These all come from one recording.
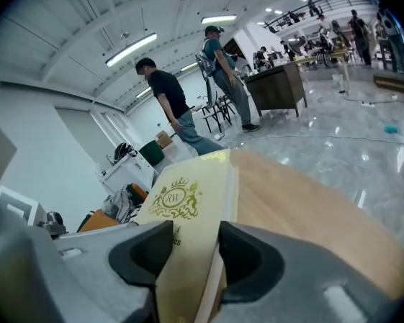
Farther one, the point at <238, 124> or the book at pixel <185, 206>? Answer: The more distant is the point at <238, 124>.
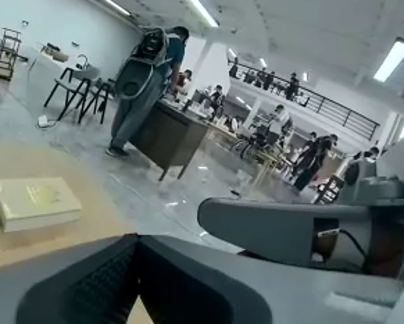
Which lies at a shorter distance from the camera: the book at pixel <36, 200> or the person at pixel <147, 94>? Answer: It's the book.
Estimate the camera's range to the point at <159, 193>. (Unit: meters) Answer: It's 1.97m away.
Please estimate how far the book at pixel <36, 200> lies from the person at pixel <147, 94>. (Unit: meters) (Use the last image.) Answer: Best guess: 1.76m.
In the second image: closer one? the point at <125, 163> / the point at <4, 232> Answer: The point at <4, 232>, by the look of it.
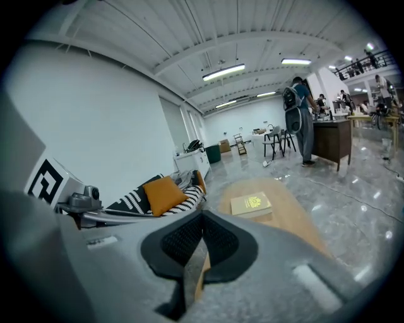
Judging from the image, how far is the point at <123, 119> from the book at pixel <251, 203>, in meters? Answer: Close to 1.67m.
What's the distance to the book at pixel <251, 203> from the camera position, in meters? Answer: Roughly 0.48m.
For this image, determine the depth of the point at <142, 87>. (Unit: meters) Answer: 1.41m.
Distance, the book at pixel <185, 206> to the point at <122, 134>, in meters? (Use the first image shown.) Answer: The distance is about 4.24m.
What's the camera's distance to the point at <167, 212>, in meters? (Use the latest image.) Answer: I'd estimate 0.81m.
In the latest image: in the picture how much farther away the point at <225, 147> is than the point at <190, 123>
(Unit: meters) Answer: About 1.21m further away.
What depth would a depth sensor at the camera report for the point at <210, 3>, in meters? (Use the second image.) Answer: 3.52m, roughly.
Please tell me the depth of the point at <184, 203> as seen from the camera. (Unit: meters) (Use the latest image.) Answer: I'd say 0.91m.
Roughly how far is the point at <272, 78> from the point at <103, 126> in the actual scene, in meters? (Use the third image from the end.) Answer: They're about 3.92m apart.
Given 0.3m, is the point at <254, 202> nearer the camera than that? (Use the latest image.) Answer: Nope
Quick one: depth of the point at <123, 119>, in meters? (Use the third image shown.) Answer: That's 1.01m.
